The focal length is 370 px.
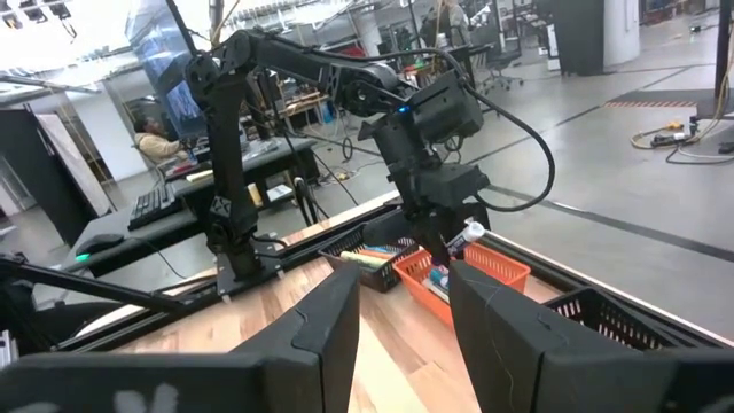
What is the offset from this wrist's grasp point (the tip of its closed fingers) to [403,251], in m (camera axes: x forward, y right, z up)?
(0.463, 0.043, -0.049)

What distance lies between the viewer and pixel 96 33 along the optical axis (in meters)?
3.855

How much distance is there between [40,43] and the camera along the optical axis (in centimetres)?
370.8

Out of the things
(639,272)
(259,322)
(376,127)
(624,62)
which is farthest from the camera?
(624,62)

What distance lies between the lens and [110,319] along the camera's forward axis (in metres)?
0.704

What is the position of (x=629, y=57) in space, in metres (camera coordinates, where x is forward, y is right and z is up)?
(4.898, 3.476, 1.995)

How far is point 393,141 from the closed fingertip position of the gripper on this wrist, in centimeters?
35.8

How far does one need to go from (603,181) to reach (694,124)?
0.954 metres

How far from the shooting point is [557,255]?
75.54 inches

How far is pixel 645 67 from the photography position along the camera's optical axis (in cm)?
460.4

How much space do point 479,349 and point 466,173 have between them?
35.7 cm

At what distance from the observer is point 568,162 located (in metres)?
2.920

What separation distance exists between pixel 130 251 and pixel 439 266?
86.6cm

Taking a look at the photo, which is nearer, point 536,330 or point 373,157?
point 536,330

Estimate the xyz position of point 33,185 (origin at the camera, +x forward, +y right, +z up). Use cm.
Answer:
(330.6, -300.6, 20.2)

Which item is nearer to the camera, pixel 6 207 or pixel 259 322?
pixel 259 322

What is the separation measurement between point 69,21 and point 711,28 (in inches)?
291.76

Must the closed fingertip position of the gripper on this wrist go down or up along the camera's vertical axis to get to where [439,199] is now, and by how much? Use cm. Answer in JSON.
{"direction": "up", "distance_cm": 2.9}

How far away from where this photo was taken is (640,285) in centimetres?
157.5

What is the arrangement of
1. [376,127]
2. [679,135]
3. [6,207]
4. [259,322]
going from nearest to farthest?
[376,127] < [259,322] < [679,135] < [6,207]

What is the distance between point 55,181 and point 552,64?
609.6cm

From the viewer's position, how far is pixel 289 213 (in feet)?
10.916

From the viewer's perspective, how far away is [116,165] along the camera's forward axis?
417.4cm

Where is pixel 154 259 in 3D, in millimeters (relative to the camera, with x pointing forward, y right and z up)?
(1036, -600, -146)

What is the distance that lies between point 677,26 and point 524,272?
21.004ft

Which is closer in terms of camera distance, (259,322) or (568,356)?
(568,356)

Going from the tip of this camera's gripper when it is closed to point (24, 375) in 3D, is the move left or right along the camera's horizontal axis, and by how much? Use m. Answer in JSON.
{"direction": "left", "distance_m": 0.044}
